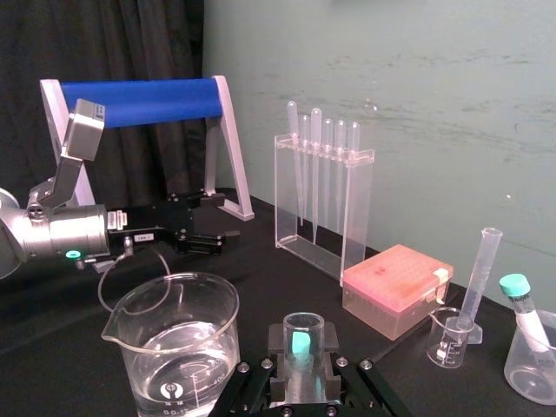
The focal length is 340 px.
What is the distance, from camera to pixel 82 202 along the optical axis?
0.494m

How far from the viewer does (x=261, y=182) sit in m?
1.275

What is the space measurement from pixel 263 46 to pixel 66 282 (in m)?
0.887

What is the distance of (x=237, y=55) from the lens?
1.188 m

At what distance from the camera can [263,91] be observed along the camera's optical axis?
1.128 meters

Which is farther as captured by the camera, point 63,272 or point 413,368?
point 63,272

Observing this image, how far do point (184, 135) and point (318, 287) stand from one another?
634 mm

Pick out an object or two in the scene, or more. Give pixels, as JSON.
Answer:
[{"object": "test tube", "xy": [301, 334]}]

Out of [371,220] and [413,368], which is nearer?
[413,368]

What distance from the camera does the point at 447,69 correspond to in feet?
2.166

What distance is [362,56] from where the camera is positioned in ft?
2.632

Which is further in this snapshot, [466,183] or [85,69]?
[85,69]

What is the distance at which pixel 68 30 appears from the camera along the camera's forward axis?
968mm

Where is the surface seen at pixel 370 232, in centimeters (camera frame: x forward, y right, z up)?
(92.3, 24.0, -5.0)

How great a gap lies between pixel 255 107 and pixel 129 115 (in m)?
0.697

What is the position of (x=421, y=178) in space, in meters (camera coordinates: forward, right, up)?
(0.762, 0.314, 0.079)

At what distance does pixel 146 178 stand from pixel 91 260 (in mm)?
698

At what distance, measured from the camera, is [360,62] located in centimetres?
81.1
